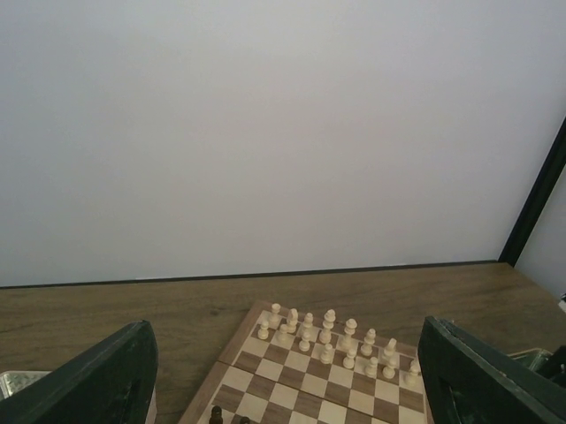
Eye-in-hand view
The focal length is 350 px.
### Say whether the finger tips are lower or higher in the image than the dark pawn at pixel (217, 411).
In the image, the finger tips appear higher than the dark pawn at pixel (217, 411).

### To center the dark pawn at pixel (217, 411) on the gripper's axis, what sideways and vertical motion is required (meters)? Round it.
It's 0.08 meters left and 0.27 meters down in the gripper's frame.

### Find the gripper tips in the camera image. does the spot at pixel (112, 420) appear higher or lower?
The spot at pixel (112, 420) is lower in the camera image.

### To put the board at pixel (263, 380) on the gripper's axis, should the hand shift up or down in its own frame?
For pointing at the board at pixel (263, 380), the required vertical shift in the gripper's own frame is down.

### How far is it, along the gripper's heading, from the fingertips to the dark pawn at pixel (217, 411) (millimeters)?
Estimated 175 millimeters.

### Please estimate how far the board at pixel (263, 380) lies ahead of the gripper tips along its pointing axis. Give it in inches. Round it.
Approximately 9 inches.

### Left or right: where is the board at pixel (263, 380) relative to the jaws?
Left.

